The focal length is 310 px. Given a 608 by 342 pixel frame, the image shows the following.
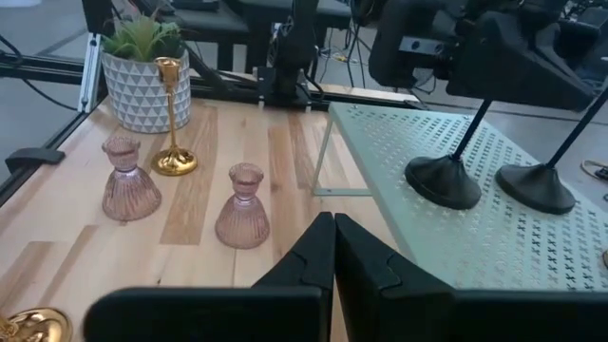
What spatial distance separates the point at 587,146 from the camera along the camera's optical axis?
299.3 cm

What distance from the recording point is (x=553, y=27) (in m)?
0.201

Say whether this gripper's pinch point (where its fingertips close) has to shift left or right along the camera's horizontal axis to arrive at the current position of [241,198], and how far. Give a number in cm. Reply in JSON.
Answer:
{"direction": "left", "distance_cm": 8.2}

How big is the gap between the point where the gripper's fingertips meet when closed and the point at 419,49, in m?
0.160

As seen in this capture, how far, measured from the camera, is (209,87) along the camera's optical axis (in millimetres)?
673

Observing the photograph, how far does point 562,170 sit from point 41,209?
3242 mm

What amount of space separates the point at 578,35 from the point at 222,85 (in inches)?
23.14

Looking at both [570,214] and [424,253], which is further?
[570,214]

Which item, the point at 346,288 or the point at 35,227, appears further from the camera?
the point at 35,227

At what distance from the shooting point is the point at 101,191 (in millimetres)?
405

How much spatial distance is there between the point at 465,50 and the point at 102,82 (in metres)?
0.630

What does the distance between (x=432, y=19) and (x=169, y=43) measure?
42.6 centimetres

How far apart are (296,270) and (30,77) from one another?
0.803 m

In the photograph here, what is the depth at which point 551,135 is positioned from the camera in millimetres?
3085

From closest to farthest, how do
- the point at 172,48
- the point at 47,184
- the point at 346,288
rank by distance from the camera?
the point at 346,288 < the point at 47,184 < the point at 172,48

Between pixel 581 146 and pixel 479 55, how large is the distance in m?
3.793

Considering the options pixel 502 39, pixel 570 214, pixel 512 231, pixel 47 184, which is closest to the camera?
pixel 502 39

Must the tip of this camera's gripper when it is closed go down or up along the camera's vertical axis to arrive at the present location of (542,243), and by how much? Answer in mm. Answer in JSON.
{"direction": "down", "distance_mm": 39}

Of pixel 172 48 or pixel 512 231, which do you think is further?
pixel 172 48

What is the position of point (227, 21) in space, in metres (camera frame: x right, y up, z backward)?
(-0.251, 0.495, -1.009)

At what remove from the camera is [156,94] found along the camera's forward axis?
492mm

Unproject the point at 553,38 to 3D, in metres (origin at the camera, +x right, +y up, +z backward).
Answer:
(0.161, 0.087, -0.198)

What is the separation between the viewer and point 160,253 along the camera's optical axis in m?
0.347

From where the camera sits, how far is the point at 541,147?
280.9 cm

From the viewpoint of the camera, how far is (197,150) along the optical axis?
1.693 feet

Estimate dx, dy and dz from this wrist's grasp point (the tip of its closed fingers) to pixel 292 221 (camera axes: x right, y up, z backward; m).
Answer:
(-0.027, -0.050, -0.315)

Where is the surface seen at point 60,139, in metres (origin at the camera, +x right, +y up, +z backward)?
(-0.382, 0.052, -0.479)
